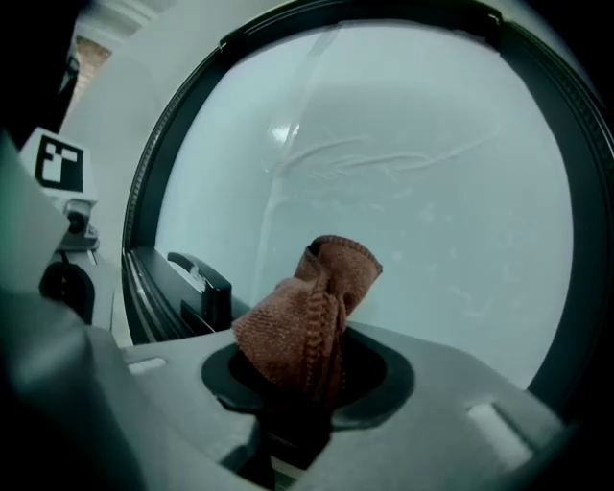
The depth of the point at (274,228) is 14.3 cm.
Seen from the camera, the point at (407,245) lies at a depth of 10.0 cm.
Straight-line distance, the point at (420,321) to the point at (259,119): 30.6 cm.
